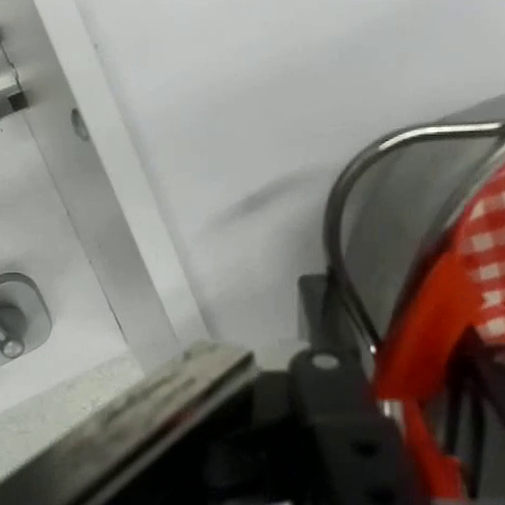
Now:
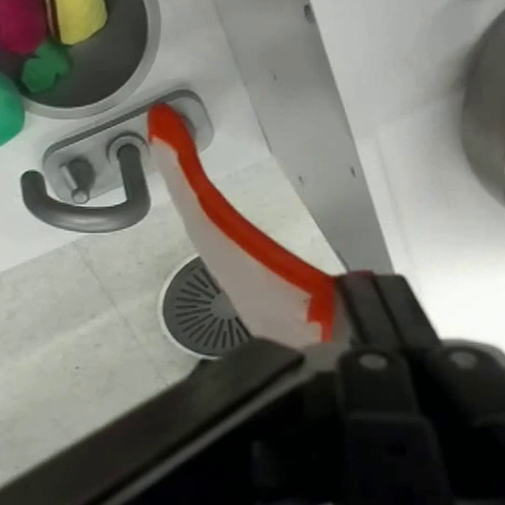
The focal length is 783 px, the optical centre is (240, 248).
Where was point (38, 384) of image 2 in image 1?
out of view
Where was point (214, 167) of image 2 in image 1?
[49, 369]
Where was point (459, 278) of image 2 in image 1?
out of view
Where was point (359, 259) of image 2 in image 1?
hidden
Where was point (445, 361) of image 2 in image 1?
on the gripper
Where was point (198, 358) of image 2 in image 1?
out of view
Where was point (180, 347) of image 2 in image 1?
out of view
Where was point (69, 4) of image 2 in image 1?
out of view
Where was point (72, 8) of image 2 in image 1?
out of view
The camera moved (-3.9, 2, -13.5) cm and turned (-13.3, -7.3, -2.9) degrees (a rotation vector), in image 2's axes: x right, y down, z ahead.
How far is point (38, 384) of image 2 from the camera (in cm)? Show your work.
In image 1: out of view, so can't triangulate
Depth by eye: about 141.0 cm
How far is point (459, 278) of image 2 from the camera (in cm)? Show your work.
In image 1: out of view, so can't triangulate
Depth by eye: about 37.5 cm
